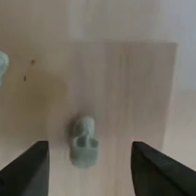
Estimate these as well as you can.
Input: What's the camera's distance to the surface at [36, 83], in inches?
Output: 4.0 in
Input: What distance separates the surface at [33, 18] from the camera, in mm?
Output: 94 mm
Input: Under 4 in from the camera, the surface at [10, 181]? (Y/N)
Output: Y
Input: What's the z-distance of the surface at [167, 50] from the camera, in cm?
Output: 11.0 cm
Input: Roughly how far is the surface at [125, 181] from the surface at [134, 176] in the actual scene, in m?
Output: 0.023 m
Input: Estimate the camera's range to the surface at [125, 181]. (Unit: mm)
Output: 124 mm
